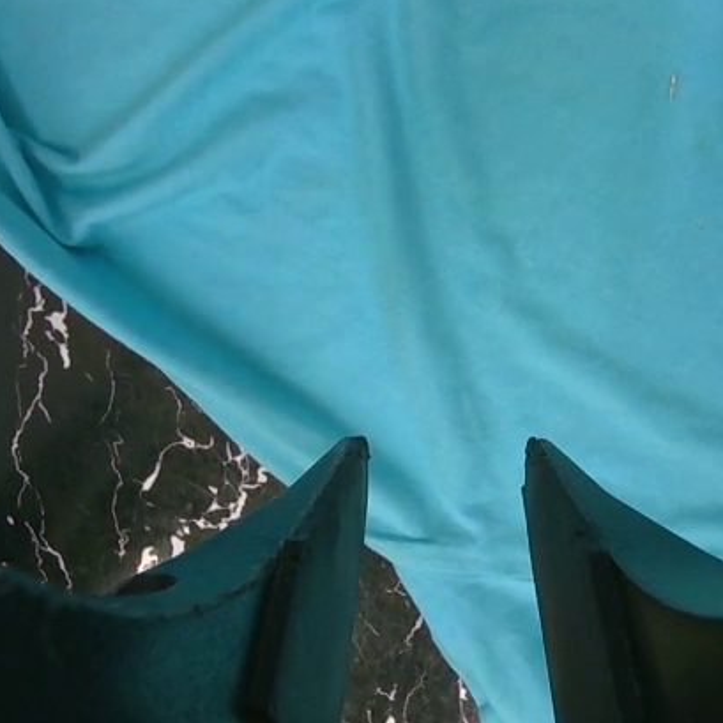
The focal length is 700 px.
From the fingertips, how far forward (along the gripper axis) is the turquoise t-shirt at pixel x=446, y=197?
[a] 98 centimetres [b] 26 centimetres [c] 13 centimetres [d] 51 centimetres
c
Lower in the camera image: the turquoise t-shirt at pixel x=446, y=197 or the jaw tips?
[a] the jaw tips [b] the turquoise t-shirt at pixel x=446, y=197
a
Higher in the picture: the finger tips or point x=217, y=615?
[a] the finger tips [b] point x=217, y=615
a
